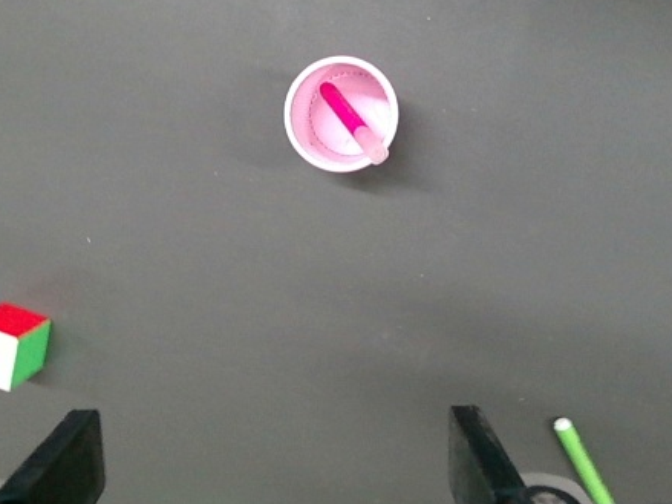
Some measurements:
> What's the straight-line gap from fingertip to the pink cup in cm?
Around 40.7 cm, I'd say.
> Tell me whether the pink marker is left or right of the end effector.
From what I can see, right.
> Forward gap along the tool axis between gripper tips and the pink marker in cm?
About 34.5 cm along the axis.
